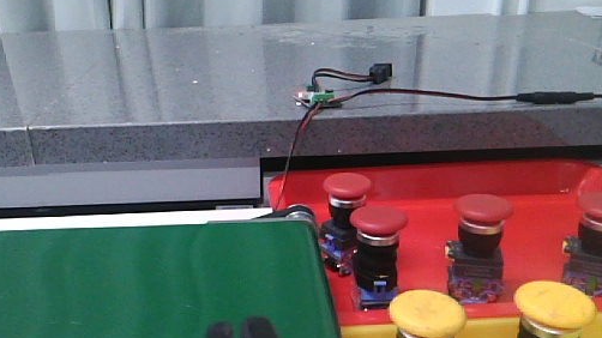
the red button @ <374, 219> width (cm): 3.7
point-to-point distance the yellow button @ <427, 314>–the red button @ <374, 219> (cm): 10.6
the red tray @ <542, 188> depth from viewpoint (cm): 59.7
